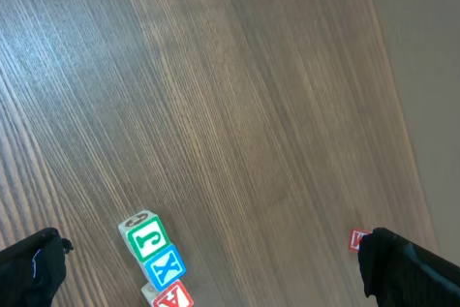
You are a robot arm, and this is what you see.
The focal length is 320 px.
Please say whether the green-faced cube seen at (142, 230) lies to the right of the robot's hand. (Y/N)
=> N
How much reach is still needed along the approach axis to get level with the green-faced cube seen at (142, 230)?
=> 0.125 m
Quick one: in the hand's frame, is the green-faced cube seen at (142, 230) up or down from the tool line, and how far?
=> down 0.113 m
